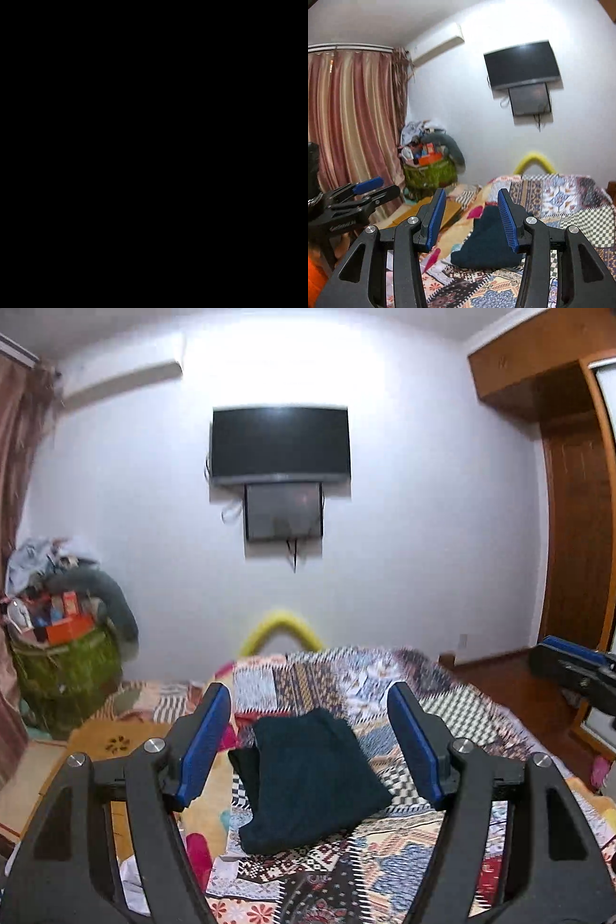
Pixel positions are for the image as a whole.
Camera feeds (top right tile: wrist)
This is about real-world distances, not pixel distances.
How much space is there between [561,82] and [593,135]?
2.045 ft

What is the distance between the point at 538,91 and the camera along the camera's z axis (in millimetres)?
1153

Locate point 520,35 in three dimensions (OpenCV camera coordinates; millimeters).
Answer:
(603, -1278, 1088)

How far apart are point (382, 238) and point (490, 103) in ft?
5.31

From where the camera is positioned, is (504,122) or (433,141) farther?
(433,141)

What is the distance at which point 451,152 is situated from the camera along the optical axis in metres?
1.78

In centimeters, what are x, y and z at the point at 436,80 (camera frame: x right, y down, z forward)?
(-36.5, -100.5, 180.3)

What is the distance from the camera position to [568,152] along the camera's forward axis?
121.3cm

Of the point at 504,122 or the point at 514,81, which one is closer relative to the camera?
the point at 514,81

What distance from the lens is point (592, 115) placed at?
38.13 inches

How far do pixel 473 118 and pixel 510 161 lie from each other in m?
0.65

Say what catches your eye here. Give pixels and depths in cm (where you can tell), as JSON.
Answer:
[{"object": "pants", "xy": [489, 239], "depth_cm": 45.1}, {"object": "striped curtain", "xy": [345, 118]}]

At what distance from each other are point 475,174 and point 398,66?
1978 mm

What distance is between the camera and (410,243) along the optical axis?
0.196ft

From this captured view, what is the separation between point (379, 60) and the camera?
1575mm

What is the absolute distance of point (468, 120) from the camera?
1.72 meters

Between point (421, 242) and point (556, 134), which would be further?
point (556, 134)

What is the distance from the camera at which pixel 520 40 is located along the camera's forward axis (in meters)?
1.11
